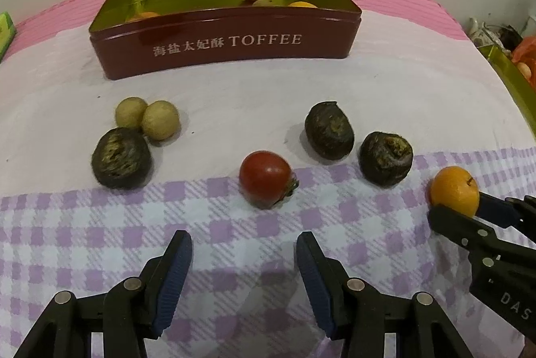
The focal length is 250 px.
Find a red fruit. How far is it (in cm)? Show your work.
Position in the image: (265, 177)
Opposite edges: (249, 154), (280, 201)
Size in pixels = sqrt((280 - 249)^2 + (201 - 154)^2) = 56 px
Physical size ≈ 3.0 cm
Depth = focal length * physical size / size in pixels = 250 * 3.0 / 56 = 13.4 cm
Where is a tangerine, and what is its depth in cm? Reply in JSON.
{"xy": [454, 190], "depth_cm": 11.8}
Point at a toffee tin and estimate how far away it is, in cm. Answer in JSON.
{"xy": [225, 48], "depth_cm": 18.2}
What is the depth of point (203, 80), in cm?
18.3
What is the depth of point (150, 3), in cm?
25.5
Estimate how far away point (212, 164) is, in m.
0.15
